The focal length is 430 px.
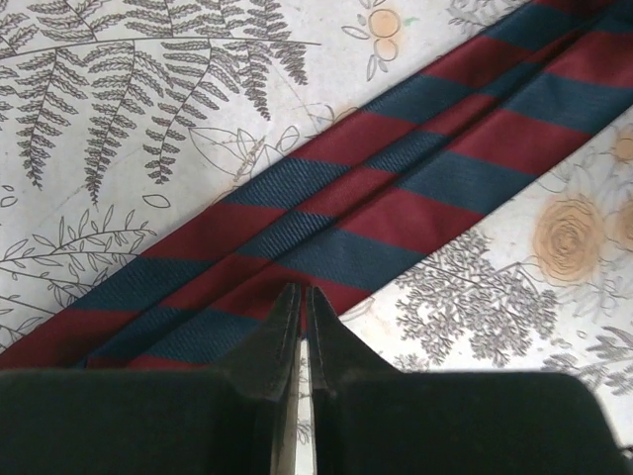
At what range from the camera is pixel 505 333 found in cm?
19.2

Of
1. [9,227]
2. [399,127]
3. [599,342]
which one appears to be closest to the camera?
[9,227]

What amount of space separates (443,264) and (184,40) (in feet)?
0.434

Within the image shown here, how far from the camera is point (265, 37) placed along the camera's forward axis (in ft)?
0.507

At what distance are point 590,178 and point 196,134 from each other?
177 millimetres

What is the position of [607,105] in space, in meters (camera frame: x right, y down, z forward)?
(0.127, -0.057, 0.185)

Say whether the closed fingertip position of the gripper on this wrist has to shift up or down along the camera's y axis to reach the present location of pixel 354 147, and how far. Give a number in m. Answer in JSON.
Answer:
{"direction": "up", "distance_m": 0.055}

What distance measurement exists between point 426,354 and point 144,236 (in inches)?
4.85

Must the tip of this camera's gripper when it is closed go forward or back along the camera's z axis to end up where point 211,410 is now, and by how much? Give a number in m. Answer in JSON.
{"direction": "back", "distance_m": 0.117}

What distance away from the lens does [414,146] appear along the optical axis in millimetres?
168

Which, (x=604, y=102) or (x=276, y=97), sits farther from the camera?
(x=604, y=102)

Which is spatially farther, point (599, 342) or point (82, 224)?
point (599, 342)

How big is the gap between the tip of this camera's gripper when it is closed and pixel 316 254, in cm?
1.6

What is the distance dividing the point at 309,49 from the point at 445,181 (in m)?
0.072

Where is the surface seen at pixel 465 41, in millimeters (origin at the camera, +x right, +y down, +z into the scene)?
(61, -81, 176)

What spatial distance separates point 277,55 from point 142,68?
0.155 feet

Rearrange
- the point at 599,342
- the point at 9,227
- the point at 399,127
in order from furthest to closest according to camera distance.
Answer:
the point at 599,342 > the point at 399,127 > the point at 9,227

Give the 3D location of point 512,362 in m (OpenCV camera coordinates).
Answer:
(0.090, 0.057, 0.194)

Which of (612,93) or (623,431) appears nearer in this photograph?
(612,93)

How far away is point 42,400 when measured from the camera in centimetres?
3.2

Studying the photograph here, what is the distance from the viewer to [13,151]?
0.136 m

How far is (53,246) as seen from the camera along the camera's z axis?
141 mm

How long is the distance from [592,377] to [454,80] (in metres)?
0.158

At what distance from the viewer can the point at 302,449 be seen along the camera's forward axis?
10.1 cm

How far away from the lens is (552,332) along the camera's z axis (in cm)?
19.9

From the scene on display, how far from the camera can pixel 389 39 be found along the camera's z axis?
0.549ft

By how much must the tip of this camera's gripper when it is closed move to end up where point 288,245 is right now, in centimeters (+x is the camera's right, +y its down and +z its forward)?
(-0.6, -1.7, 0.8)
